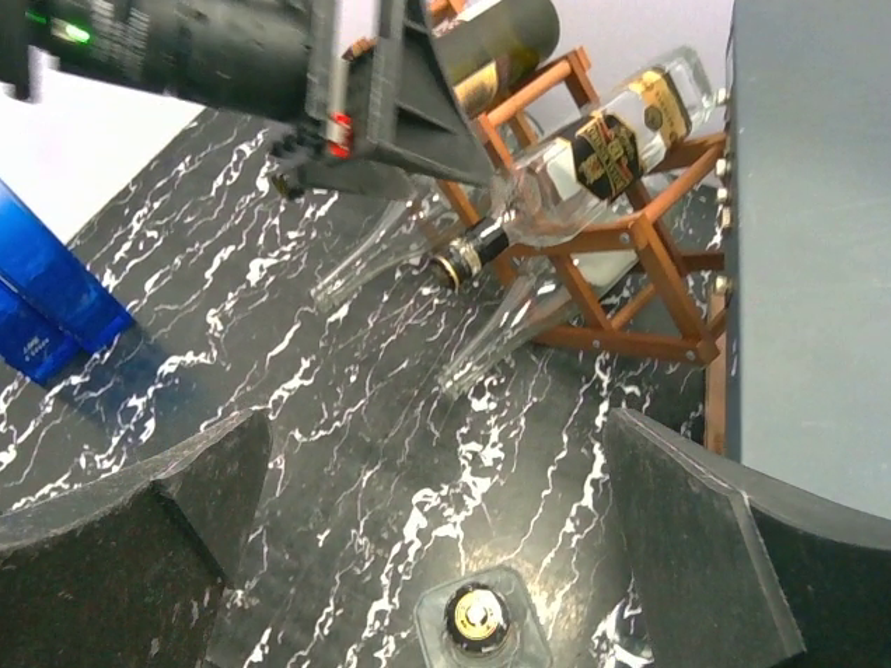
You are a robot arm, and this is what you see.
To be level with the bottle at (559, 188), the gripper must still advance 27.7 centimeters.
The left-right offset of the bottle at (559, 188) with respect to the end effector is 8.8 centimeters right.
